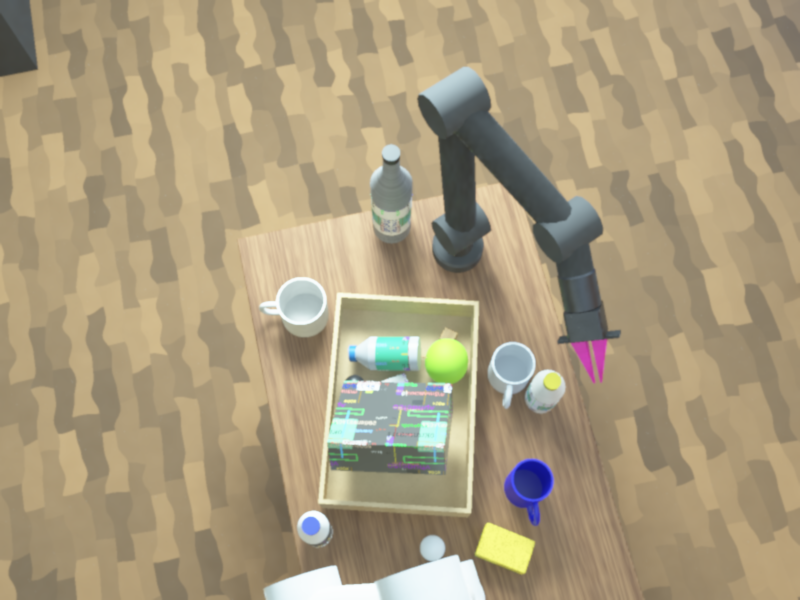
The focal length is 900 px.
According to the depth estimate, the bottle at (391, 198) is 1.58 m from the camera.
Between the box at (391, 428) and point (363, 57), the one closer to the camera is the box at (391, 428).
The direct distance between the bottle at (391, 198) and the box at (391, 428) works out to 0.40 m.
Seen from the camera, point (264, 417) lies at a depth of 2.31 m.
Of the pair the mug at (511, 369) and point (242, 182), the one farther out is point (242, 182).
